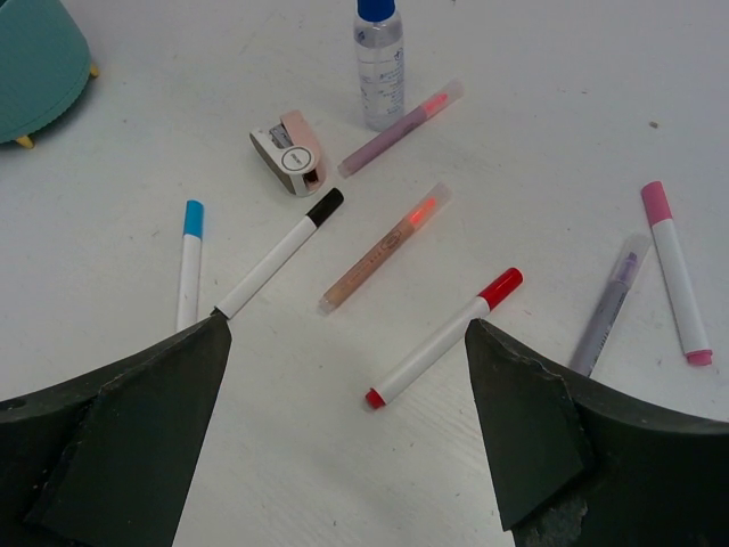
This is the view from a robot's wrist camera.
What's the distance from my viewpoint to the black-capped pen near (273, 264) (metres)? 0.302m
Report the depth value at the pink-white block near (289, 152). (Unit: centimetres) 31.4cm
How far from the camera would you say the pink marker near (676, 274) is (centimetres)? 27.5cm
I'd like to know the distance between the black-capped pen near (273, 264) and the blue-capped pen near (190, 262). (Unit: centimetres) 5.9cm
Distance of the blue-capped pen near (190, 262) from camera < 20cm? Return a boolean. false
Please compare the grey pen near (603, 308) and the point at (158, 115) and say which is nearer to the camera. the grey pen near (603, 308)
